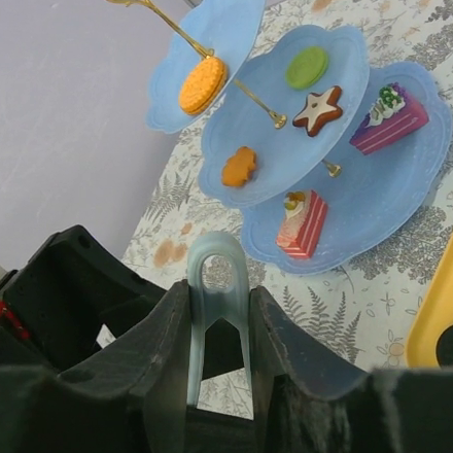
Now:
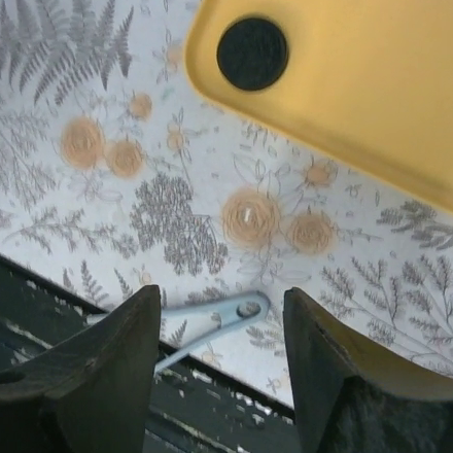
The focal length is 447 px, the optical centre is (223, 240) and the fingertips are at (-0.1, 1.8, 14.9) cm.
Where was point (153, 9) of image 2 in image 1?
[378, 313]
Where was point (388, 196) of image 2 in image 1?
out of view
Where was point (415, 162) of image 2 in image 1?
out of view
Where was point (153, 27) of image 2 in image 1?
[378, 327]
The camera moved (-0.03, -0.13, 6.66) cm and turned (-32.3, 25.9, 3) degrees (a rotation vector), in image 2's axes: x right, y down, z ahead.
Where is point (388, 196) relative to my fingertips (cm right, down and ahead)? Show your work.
In image 1: out of view, so can't triangulate
Depth by eye ≈ 27.3 cm
Right of the camera = (x - centre x) · depth / focal length = (388 - 223) · 27.3 / 447 = 10.1 cm
Down from the camera = (y - centre y) · depth / focal length = (196 - 240) · 27.3 / 447 = -2.7 cm
Offset = (right, down, depth) - fingertips = (10.1, -2.7, 27.3) - (-0.1, 1.8, 14.9) = (10.2, -4.5, 12.4) cm
Would the fingertips close on that exact spot? no
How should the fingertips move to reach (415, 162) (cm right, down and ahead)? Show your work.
In image 1: out of view, so can't triangulate
Depth by eye ≈ 26.4 cm
Right of the camera = (x - centre x) · depth / focal length = (415 - 223) · 26.4 / 447 = 11.3 cm
Down from the camera = (y - centre y) · depth / focal length = (162 - 240) · 26.4 / 447 = -4.6 cm
Offset = (right, down, depth) - fingertips = (11.3, -4.6, 26.4) - (-0.1, 1.8, 14.9) = (11.4, -6.4, 11.5) cm
Would the fingertips close on that exact spot? no
